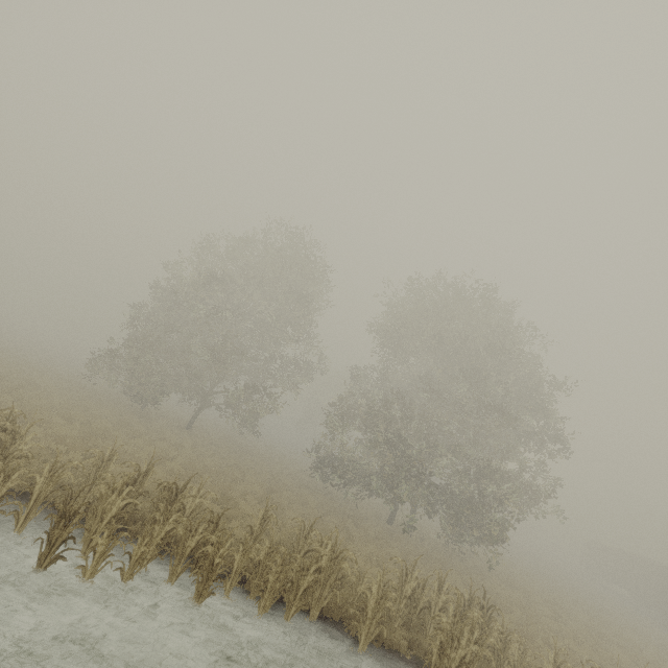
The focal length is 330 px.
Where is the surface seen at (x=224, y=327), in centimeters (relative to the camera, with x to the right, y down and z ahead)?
(-688, -43, 2106)

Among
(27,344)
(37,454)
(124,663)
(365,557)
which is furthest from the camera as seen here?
(27,344)

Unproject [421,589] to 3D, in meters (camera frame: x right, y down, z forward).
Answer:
(2.45, 7.16, 9.38)

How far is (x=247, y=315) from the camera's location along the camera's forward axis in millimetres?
27781

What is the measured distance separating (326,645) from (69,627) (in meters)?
5.23

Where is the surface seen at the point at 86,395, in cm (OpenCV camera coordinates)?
(-1671, 412, 2252)

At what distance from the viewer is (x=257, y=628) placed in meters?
7.25

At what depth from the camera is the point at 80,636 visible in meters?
5.42

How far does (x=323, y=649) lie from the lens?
746 centimetres

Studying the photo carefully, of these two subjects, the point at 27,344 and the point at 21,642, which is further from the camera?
the point at 27,344

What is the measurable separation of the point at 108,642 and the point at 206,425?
1199 inches

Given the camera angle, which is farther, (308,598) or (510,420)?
(510,420)

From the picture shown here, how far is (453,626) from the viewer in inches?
313

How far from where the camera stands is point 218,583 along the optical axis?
816 centimetres

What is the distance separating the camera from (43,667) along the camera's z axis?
186 inches

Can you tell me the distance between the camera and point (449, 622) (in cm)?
737

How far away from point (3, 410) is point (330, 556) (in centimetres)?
899

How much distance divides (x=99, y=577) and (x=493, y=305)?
22950mm

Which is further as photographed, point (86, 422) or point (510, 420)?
point (510, 420)

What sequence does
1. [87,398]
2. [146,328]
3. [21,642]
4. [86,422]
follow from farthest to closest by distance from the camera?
1. [146,328]
2. [87,398]
3. [86,422]
4. [21,642]
